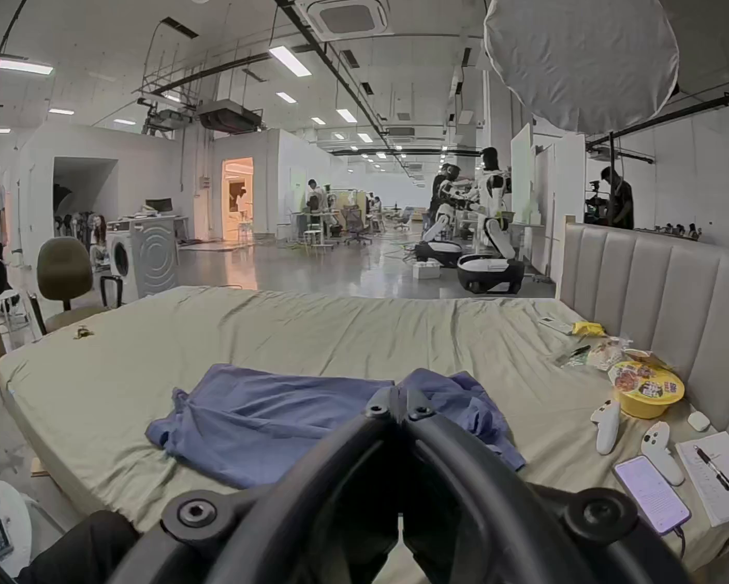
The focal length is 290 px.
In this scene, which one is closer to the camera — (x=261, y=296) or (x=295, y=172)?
(x=261, y=296)

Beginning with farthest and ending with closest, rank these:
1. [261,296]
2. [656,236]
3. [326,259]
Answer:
[326,259]
[261,296]
[656,236]

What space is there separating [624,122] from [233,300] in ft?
6.077

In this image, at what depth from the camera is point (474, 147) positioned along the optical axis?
656.8cm

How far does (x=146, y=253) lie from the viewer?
2.333 metres

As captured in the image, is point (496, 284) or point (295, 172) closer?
point (496, 284)

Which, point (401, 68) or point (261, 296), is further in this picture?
point (401, 68)

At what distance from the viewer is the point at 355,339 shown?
876 millimetres

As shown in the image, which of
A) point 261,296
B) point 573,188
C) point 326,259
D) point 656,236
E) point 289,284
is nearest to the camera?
point 656,236

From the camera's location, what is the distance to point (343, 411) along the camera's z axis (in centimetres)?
54.7

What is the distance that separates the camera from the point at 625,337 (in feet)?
2.029

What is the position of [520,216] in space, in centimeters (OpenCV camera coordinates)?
(209.0, -99.9, 347.4)

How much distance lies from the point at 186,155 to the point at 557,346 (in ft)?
28.581

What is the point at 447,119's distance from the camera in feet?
22.290

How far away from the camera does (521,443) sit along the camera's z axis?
42.1 centimetres

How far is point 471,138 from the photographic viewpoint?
6571mm

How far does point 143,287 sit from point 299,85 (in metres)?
6.805

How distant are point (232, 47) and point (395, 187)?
5571 mm

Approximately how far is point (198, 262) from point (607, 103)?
19.433 feet

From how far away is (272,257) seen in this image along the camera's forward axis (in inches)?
215.53

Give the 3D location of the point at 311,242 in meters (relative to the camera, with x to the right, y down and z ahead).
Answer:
(-1.110, -1.012, 6.041)

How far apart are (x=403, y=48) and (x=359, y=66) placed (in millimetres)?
1437

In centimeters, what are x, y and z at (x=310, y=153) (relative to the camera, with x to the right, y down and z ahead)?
(-158.8, -385.1, 758.9)
